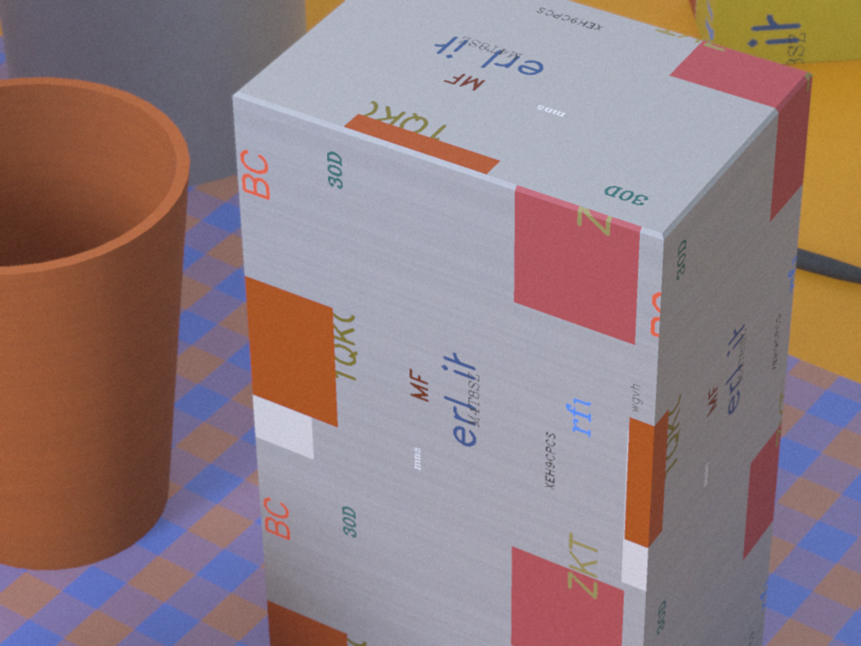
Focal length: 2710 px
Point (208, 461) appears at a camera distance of 69 cm.
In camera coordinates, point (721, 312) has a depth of 54 cm.
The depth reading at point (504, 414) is 55 cm.
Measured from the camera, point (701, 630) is 59 cm away.
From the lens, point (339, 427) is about 58 cm away.
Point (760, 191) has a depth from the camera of 54 cm.
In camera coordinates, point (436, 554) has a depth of 58 cm.
